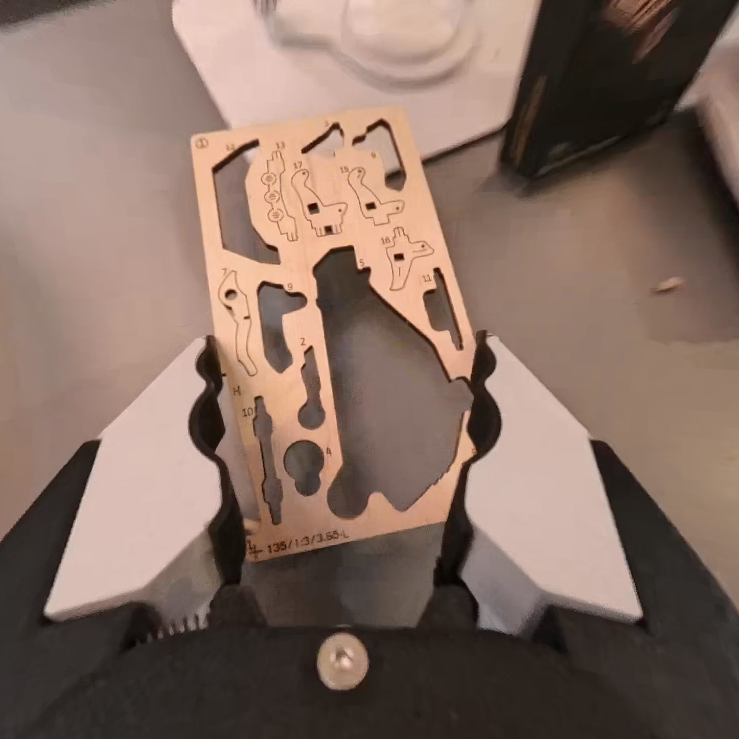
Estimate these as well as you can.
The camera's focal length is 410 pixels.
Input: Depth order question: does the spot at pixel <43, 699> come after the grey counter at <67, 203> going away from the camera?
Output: no
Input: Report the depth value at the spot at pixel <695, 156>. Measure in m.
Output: Depth: 0.238 m.
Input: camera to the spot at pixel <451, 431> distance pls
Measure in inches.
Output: It's roughly 7.1 in from the lens.
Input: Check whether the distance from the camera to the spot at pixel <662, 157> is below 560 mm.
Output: yes
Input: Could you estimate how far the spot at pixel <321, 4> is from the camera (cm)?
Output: Estimated at 23.8 cm.
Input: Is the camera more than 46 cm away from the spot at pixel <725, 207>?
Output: no
